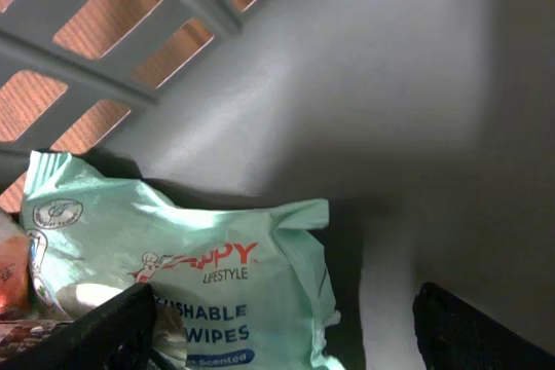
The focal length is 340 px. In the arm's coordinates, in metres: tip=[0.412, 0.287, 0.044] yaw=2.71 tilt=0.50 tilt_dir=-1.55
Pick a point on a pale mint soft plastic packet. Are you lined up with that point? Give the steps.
Pale mint soft plastic packet: at (231, 266)
Where the gripper would land: (277, 303)
Error right in the image ≈ -0.011 m
Error up in the image ≈ 0.012 m
Image right, in the arm's axes = (cos(yaw), sin(yaw)) = (cos(2.71), sin(2.71)) = (-0.908, 0.418)
Image up, in the arm's axes = (-sin(yaw), cos(yaw)) = (-0.418, -0.908)
Move = error right * image right + error up * image up = -0.011 * (-0.908, 0.418) + 0.012 * (-0.418, -0.908) = (0.005, -0.015) m
Goal = tip + move = (0.412, 0.287) + (0.005, -0.015) = (0.417, 0.272) m
Length of the move = sqrt(0.005^2 + (-0.015)^2) = 0.016 m
Lined up (within 0.02 m)? 0.016 < 0.02, so yes
